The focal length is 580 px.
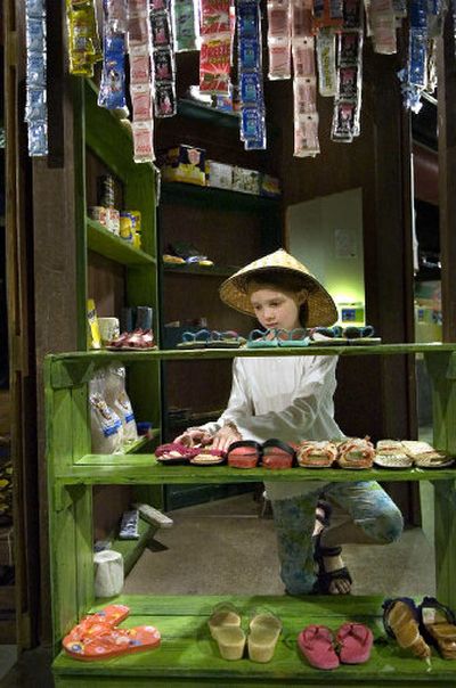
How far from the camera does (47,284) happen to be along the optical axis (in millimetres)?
2068

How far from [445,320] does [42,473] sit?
60.6 inches

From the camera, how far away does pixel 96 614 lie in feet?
6.39

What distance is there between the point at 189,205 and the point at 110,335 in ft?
5.81

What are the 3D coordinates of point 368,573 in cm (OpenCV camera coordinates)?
(66, 108, 274)

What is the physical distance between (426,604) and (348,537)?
1462mm

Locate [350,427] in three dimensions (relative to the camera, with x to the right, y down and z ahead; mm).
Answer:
(816, 558, 3867)

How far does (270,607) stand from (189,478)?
0.65m

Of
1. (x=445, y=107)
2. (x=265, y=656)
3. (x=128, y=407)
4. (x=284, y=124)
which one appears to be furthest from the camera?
(x=284, y=124)

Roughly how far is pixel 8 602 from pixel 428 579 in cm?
181

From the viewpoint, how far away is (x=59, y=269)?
206 cm

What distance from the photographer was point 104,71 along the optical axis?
198 centimetres

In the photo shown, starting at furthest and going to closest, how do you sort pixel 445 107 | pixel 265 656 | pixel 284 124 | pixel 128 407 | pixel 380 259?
pixel 284 124 → pixel 380 259 → pixel 128 407 → pixel 445 107 → pixel 265 656

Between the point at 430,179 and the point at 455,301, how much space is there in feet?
15.8

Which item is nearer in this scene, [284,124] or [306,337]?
[306,337]

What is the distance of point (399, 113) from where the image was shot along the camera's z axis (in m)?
3.47

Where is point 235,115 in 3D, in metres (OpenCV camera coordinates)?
(0.05, -1.57, 3.99)

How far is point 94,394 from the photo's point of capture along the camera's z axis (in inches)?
95.0

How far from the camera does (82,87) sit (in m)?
2.12

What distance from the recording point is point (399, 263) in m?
3.53

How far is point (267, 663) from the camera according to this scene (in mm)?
1680

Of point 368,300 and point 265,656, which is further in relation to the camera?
point 368,300

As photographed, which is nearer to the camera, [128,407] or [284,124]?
[128,407]
